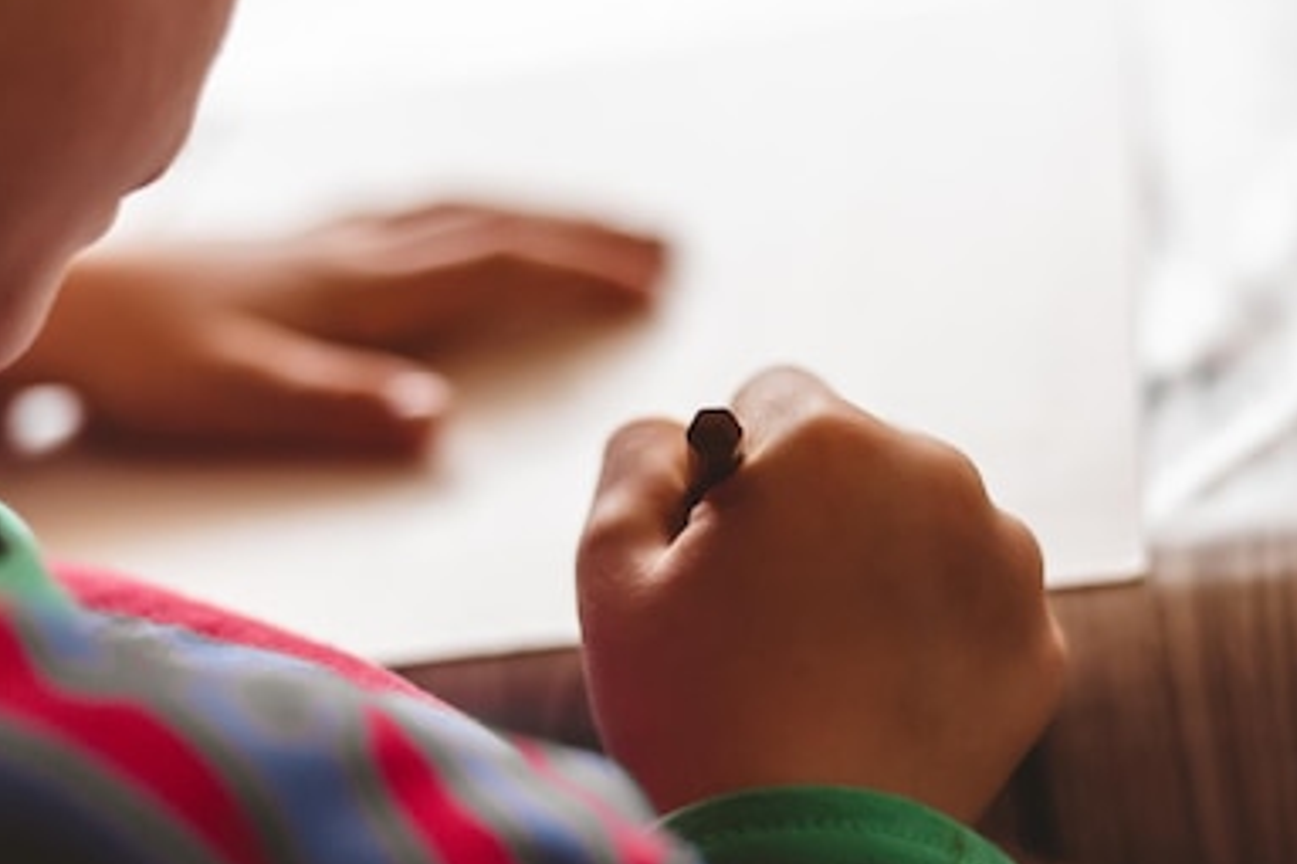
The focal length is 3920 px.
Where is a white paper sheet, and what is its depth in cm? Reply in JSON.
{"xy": [780, 252], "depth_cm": 69.7}
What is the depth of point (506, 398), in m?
0.68
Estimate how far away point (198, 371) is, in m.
0.69
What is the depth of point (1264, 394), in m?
0.62
